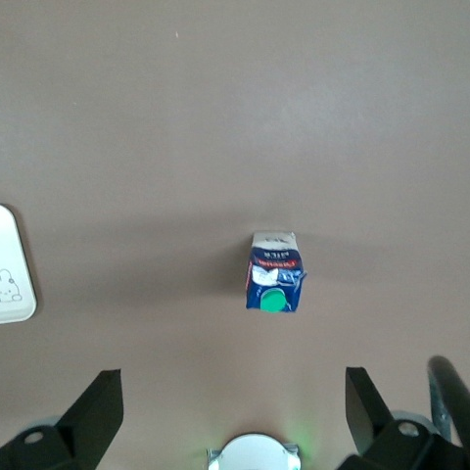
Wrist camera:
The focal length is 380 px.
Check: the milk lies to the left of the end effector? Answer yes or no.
No.

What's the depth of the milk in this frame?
49.0 centimetres.

